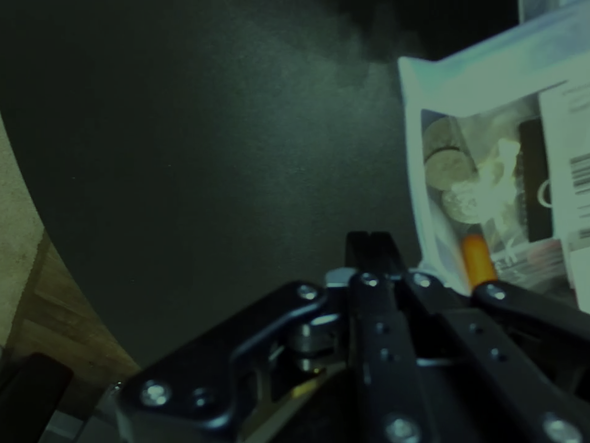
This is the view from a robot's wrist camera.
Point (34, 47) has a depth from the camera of 28 cm.
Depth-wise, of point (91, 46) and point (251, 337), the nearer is point (251, 337).
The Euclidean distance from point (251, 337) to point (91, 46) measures 25 cm.
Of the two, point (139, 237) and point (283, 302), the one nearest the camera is point (283, 302).
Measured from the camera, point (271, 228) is 34 cm away.
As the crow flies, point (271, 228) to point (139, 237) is 11 cm.
